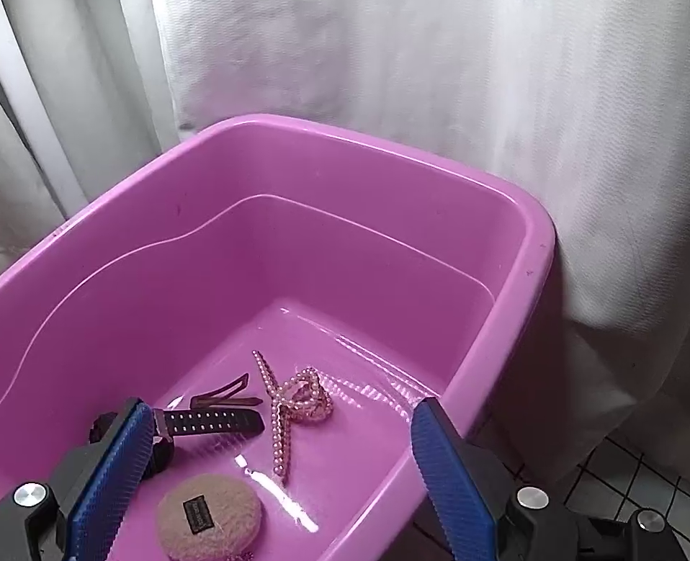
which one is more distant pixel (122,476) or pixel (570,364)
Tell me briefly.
Of pixel (122,476) and pixel (570,364), the camera is farther from pixel (570,364).

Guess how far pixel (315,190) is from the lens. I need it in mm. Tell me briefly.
Pixel (315,190) has a depth from the camera of 316 mm.

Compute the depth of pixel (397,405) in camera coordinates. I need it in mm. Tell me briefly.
The camera sees pixel (397,405) at a depth of 344 mm.

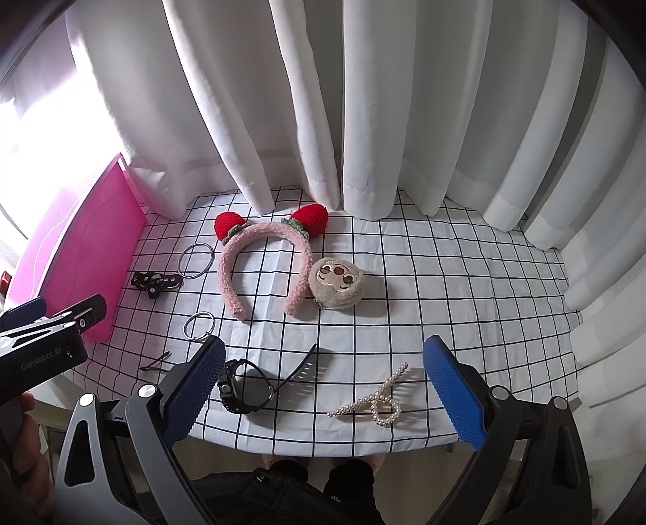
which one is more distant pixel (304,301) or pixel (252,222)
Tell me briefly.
Of pixel (304,301) and pixel (252,222), the camera is farther from pixel (252,222).

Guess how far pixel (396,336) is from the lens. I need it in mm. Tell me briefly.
Pixel (396,336) has a depth from the camera of 313 mm.

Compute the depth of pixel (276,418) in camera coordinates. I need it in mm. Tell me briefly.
The camera sees pixel (276,418) at a depth of 261 mm.

